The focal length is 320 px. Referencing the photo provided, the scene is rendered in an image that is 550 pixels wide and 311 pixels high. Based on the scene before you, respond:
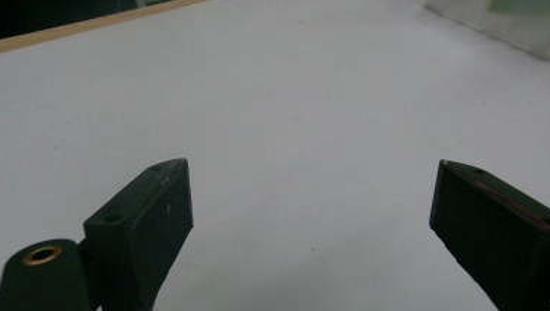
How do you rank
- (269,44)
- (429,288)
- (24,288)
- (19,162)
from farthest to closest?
(269,44)
(19,162)
(429,288)
(24,288)

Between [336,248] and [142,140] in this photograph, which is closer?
[336,248]

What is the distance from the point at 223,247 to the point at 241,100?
0.128m

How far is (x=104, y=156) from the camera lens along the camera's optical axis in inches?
8.49

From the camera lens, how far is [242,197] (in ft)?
0.621

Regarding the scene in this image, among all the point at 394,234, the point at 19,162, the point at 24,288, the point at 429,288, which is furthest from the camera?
the point at 19,162

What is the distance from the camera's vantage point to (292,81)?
0.272 meters

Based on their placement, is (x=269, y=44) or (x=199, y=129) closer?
(x=199, y=129)

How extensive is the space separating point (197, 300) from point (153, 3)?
1.702 metres

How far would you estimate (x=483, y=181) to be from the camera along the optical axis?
0.080 metres

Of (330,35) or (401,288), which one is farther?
(330,35)

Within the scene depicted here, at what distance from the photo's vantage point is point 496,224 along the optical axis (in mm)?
73

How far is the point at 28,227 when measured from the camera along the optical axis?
17.9 cm

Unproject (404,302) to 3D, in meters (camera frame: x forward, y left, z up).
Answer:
(0.145, -0.061, -0.069)

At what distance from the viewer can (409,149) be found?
213 millimetres

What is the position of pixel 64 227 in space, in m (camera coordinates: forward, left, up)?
(0.178, 0.118, -0.040)

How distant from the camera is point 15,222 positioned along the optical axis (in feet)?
0.593

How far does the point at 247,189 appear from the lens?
19.4 cm

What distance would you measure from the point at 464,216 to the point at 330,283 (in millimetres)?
86

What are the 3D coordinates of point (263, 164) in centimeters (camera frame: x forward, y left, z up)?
(20.7, 0.7, -0.6)

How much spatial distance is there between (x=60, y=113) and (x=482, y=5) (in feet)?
1.305

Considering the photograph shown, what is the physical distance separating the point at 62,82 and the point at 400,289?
1.004 ft

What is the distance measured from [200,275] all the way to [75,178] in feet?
0.362
